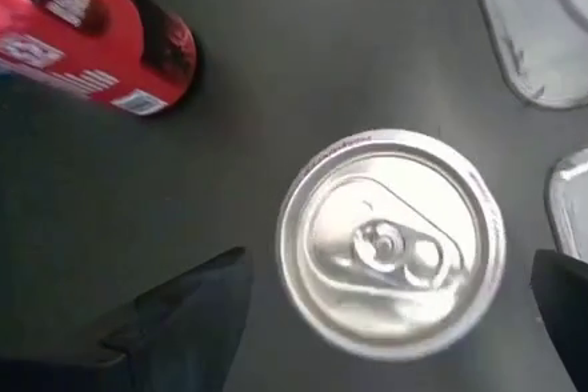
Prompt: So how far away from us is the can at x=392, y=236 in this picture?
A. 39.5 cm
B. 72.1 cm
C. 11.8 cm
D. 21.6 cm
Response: C. 11.8 cm

